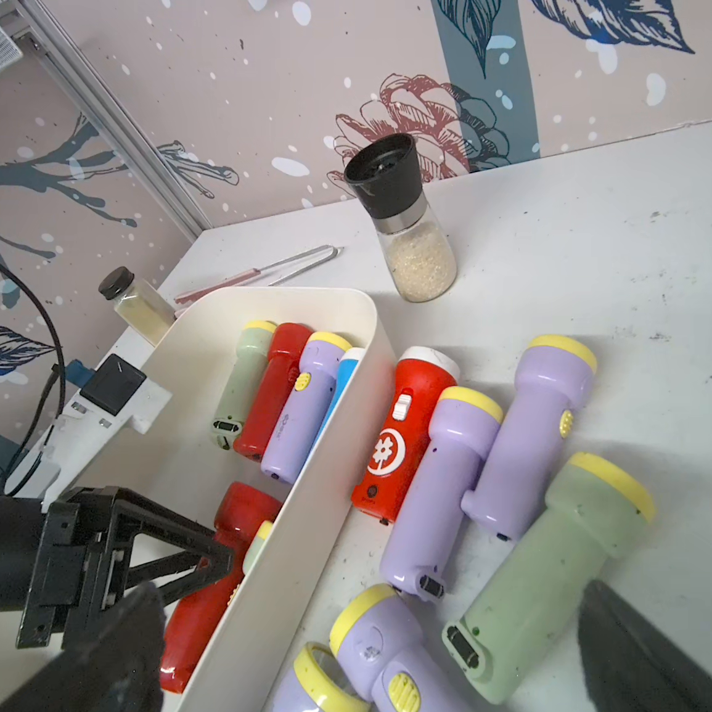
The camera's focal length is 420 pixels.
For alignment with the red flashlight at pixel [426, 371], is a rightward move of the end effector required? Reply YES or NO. YES.
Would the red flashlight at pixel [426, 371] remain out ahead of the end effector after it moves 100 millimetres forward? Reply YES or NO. YES.
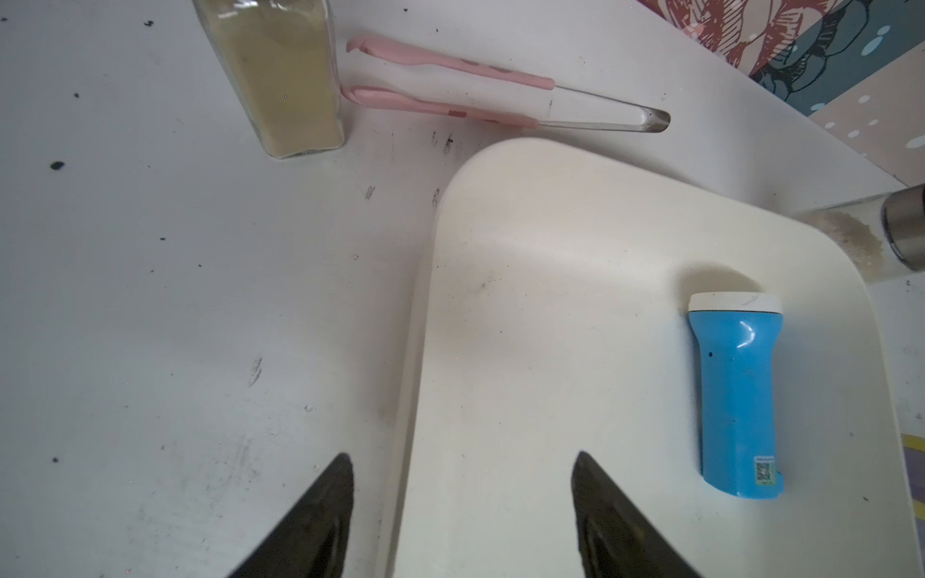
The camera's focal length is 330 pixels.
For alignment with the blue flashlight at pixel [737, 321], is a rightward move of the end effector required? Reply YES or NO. YES.
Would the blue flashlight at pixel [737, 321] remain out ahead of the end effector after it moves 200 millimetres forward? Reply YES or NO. NO.
